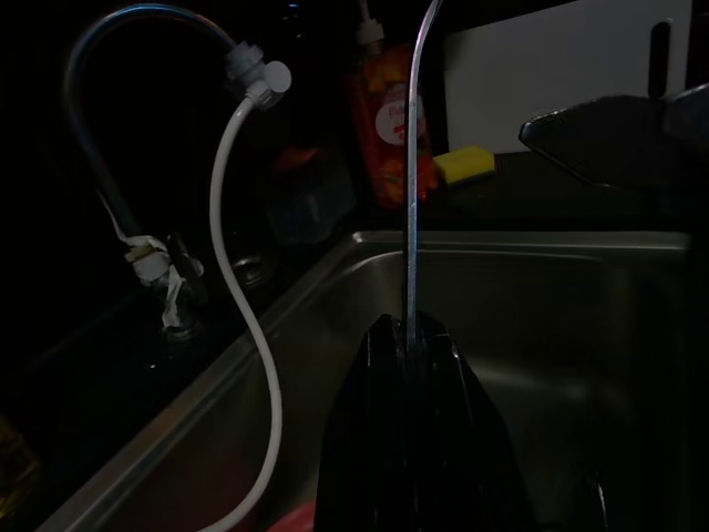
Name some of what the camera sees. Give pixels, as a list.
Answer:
- thin metal utensil handle (412,166)

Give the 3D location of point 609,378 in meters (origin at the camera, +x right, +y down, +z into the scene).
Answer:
(0.271, 0.123, 0.486)

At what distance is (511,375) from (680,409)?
278 millimetres

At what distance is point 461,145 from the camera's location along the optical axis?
28.66 inches

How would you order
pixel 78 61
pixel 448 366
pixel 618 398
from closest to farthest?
pixel 448 366 → pixel 78 61 → pixel 618 398

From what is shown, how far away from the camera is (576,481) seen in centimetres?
44.3

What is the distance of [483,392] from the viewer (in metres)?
0.08

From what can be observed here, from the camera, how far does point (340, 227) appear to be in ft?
2.05

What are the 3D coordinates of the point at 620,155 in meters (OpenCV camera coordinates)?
(0.083, -0.035, 0.142)

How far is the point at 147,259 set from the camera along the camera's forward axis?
415 mm

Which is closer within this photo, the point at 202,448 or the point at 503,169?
the point at 202,448

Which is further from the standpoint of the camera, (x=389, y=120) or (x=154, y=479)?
(x=389, y=120)

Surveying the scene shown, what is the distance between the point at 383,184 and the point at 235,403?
1.087 feet

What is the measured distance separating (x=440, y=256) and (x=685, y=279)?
24.5 centimetres

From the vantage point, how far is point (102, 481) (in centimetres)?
34.9

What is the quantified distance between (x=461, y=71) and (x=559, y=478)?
568 mm

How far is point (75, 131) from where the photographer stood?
0.36 m

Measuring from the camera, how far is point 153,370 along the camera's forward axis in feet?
1.41
